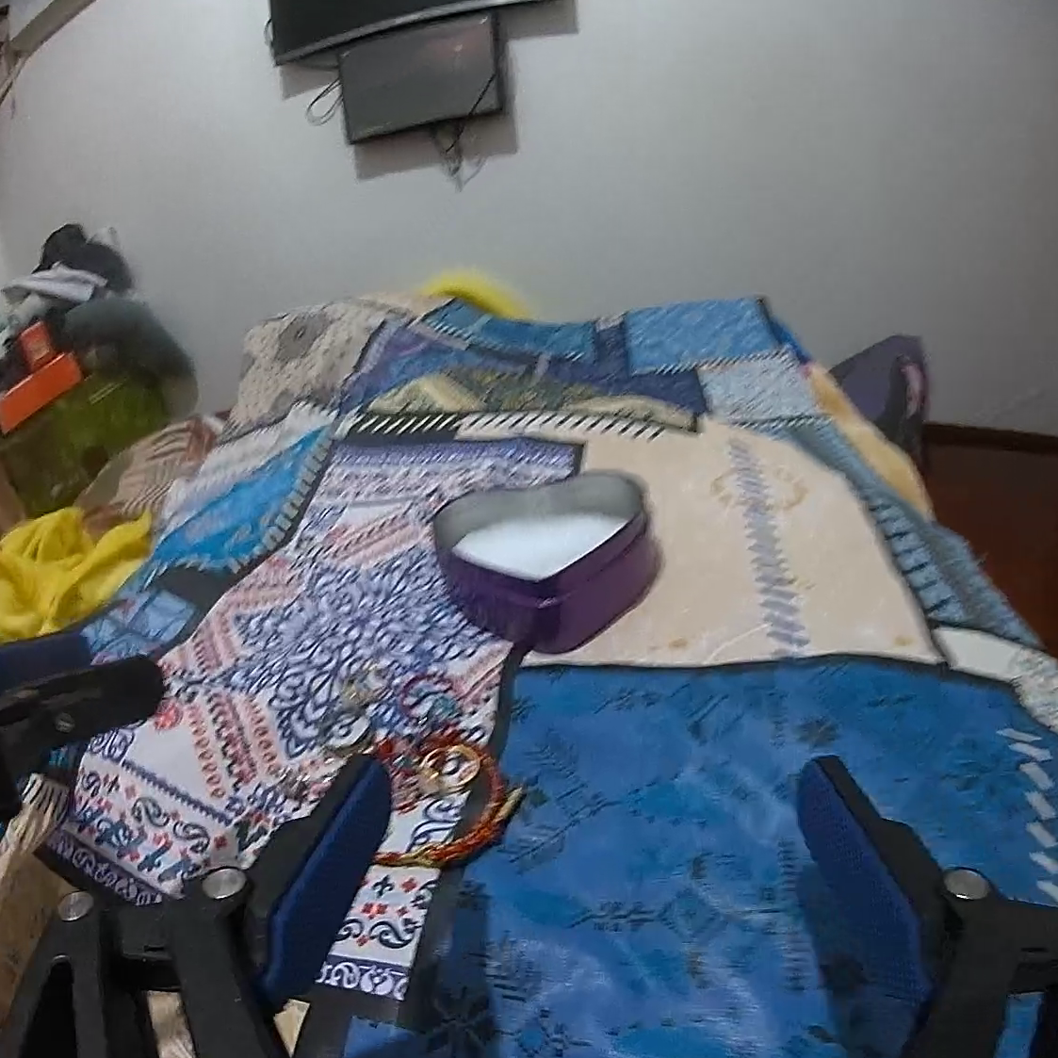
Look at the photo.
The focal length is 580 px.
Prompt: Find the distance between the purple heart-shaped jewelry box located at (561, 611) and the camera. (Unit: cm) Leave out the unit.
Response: 21.7

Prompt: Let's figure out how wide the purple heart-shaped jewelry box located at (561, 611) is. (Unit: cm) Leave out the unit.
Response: 9.1

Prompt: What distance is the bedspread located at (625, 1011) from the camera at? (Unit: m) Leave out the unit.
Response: 0.117

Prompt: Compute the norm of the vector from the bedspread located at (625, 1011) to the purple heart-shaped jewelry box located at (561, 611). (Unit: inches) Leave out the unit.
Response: 5.5

